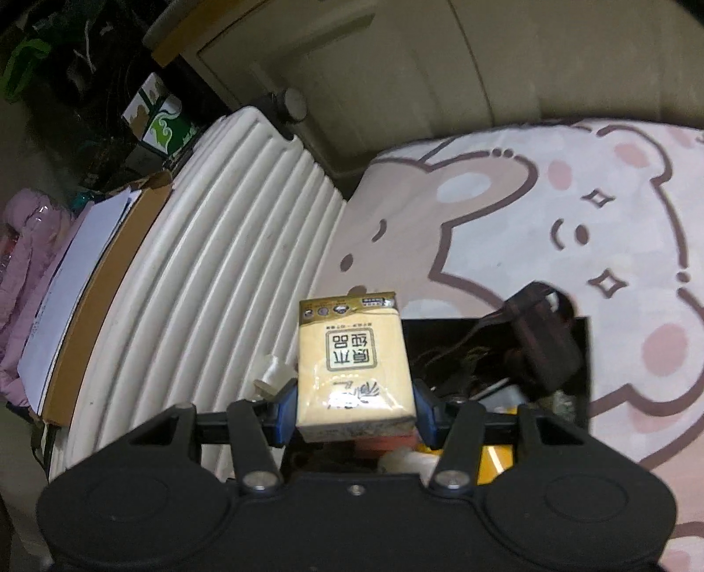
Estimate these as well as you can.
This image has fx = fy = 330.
closest to cam between point (315, 383) and point (202, 133)?
A) point (315, 383)
B) point (202, 133)
=> A)
Quick one: depth of point (408, 295)?
A) 543 millimeters
B) 312 millimeters
C) 947 millimeters
=> B)
Compute the depth of point (333, 356) in camera coordinates.
A) 73 millimeters
B) 134 millimeters
=> B)
Find the real distance, not the image one, between point (225, 175) and point (315, 383).
A) 162 millimeters
B) 242 millimeters
=> B)
